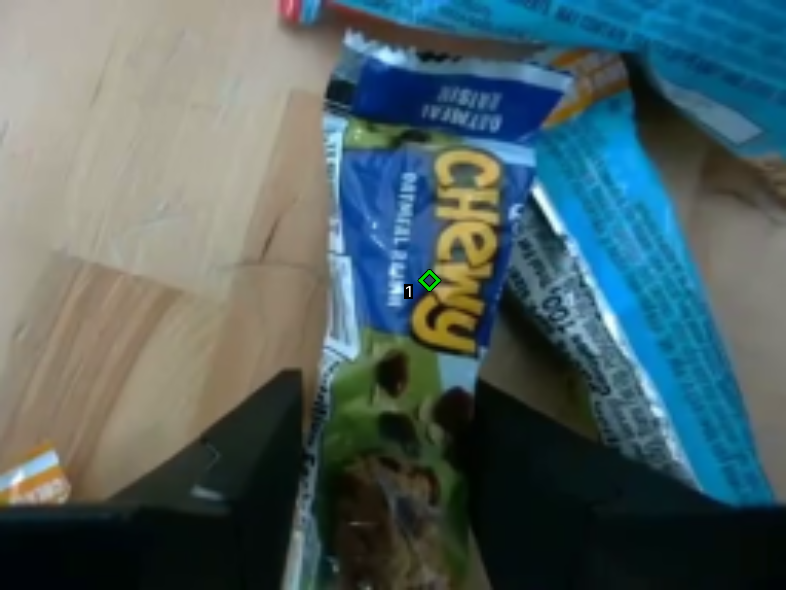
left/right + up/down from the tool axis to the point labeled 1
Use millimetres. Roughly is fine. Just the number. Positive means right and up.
(6, 29)
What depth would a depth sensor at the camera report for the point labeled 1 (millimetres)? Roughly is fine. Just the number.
85
